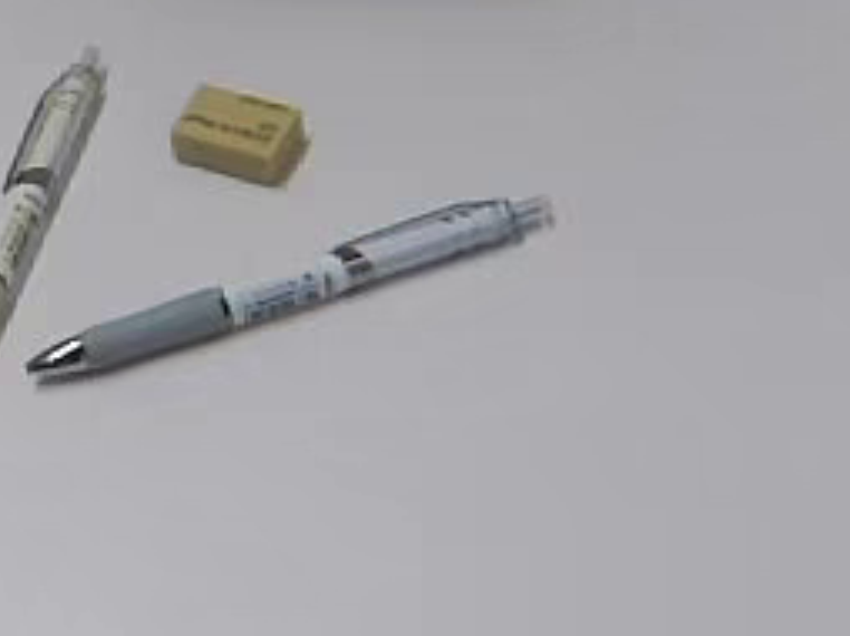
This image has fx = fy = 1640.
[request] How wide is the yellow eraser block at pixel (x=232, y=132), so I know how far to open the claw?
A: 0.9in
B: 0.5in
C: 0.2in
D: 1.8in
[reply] A
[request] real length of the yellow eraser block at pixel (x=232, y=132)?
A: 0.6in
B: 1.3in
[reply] B
